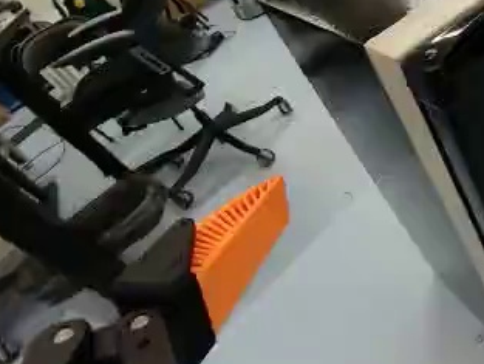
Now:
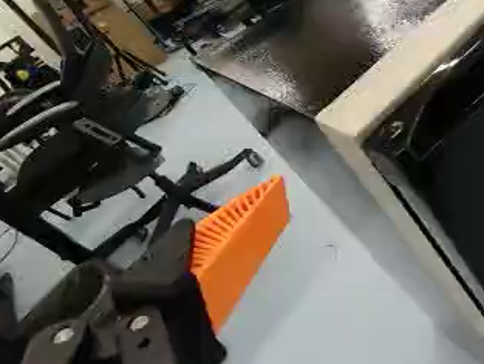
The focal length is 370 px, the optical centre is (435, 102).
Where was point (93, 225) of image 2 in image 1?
[136, 148]
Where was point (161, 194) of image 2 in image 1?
[199, 127]
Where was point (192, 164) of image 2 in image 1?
[228, 105]
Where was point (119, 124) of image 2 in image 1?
[168, 58]
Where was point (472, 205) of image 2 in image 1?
out of view
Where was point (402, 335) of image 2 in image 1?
[404, 278]
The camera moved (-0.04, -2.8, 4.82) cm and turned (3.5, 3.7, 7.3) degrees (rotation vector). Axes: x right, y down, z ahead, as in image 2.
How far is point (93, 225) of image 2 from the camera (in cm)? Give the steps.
Match in image 1: (136, 148)
Lens distortion: too large to triangulate
Depth by eye: about 188.5 cm
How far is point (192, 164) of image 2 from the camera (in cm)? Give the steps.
Match in image 1: (228, 105)
Lens distortion: small
Corrected for the turn = (228, 105) rotated by (-3.5, -3.7, -7.3) degrees = (198, 157)
Shift in y = 157 - 164 = -7 px, too small to triangulate
Depth by eye: about 190.7 cm
